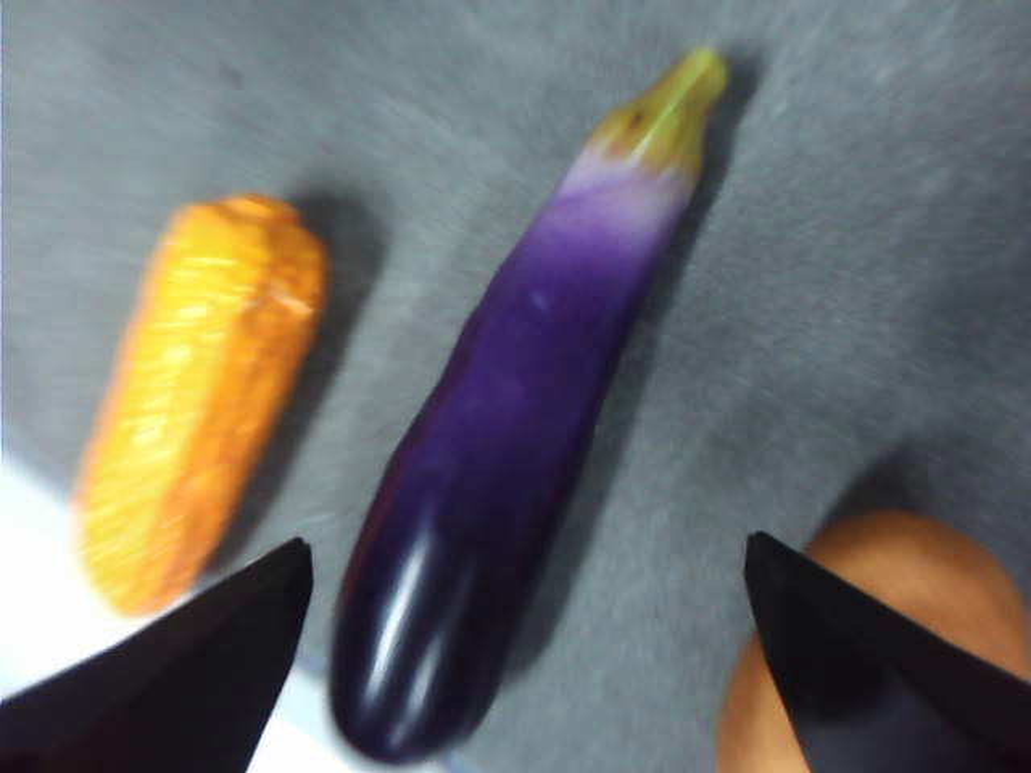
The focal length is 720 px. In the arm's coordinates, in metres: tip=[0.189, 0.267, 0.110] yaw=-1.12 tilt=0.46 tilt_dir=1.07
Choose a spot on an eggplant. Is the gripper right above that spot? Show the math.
Eggplant: at (480, 474)
Spot straight below the gripper: (618, 486)
Gap right in the image ≈ -0.025 m
Gap up in the image ≈ 0.008 m
Image right, in the arm's axes = (cos(yaw), sin(yaw)) = (cos(-1.12), sin(-1.12)) = (0.436, -0.900)
Image up, in the arm's axes = (-sin(yaw), cos(yaw)) = (0.900, 0.436)
Move = gap right × image right + gap up × image up = -0.025 × (0.436, -0.900) + 0.008 × (0.900, 0.436) = (-0.004, 0.026) m
New position = tip + move = (0.189, 0.267) + (-0.004, 0.026) = (0.185, 0.293) m
Length of the move = √((-0.004)² + 0.026²) = 0.026 m
Lined up (within 0.02 m)? 0.026 ≥ 0.02, so no
